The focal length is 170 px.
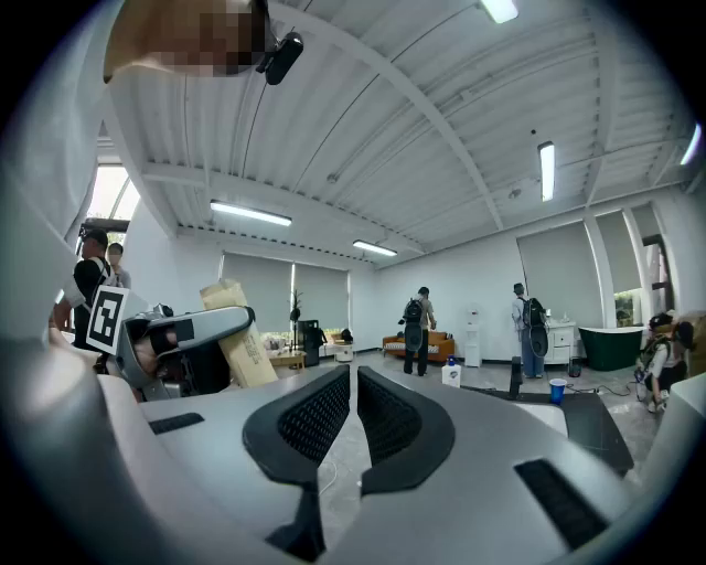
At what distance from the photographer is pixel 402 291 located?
469.6 cm

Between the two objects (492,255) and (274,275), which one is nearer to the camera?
(492,255)

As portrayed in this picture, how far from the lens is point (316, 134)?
4.299ft

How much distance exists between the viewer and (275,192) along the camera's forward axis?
2.02 meters

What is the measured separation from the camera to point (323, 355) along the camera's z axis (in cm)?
408.8

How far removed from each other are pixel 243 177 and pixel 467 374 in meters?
4.59

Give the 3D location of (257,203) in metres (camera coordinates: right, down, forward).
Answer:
(-1.544, -1.296, 2.290)

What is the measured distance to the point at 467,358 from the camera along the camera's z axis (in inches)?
109.23

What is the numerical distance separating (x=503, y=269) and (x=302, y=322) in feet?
14.46

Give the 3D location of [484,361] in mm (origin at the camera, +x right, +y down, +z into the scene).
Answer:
(2710, 1597, 2733)

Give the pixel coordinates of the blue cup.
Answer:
[556,390]

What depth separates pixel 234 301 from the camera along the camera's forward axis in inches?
5.77

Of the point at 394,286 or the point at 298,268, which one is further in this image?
the point at 394,286

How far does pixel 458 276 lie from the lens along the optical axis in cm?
344.8

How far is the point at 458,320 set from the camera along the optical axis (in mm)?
3343

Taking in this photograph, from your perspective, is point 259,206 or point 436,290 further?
point 436,290

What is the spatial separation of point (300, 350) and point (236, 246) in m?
2.84

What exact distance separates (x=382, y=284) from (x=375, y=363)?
2.53 metres
